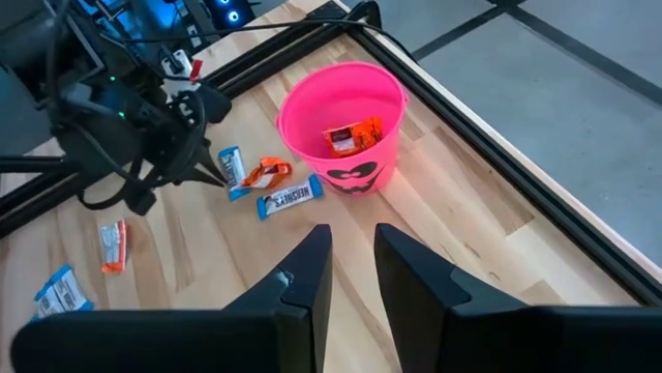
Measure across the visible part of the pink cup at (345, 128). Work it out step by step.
Physical size ≈ 14.3 cm
Edge pixels: (310, 167), (393, 76)
Size in pixels = √((393 − 310)² + (167 − 76)²) = 123 px
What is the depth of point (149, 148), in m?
0.387
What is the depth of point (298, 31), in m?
0.630
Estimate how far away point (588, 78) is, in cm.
140.6
